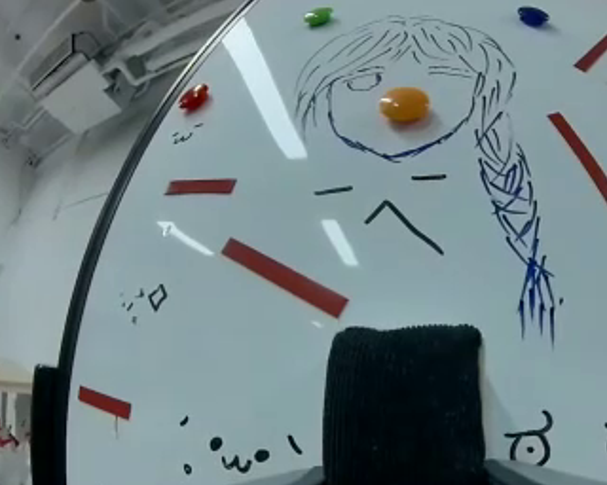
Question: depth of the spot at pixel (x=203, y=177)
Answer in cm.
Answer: 20.8 centimeters

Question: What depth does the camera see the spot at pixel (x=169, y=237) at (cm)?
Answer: 19.4 centimeters

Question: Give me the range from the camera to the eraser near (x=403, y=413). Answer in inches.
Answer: 3.2 inches

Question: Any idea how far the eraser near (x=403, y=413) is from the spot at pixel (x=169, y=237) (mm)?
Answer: 175 millimeters

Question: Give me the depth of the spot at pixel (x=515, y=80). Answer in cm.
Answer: 16.0 centimeters

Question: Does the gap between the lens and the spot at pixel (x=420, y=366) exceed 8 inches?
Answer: Nope

